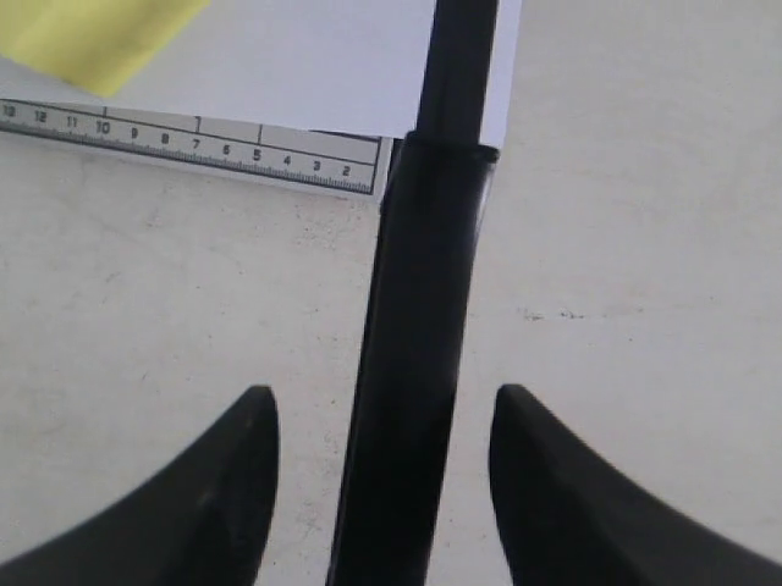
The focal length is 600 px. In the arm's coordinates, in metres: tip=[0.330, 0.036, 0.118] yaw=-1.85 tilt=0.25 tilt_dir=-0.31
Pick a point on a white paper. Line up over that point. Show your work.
White paper: pixel (297, 64)
Spot straight below the gripper: (386, 427)
Offset right in the image ≈ -0.030 m
Offset up in the image ≈ 0.089 m
Image right, in the arm's axes = (cos(yaw), sin(yaw)) = (cos(-1.85), sin(-1.85)) = (-0.276, -0.961)
Image up, in the arm's axes = (-sin(yaw), cos(yaw)) = (0.961, -0.276)
Move = offset right · image right + offset up · image up = -0.030 · (-0.276, -0.961) + 0.089 · (0.961, -0.276) = (0.094, 0.004) m
Goal = tip + move = (0.330, 0.036) + (0.094, 0.004) = (0.424, 0.040) m
Length of the move = √(0.094² + 0.004²) = 0.094 m
Lined up already (within 0.02 m)? 0.094 ≥ 0.02, so no
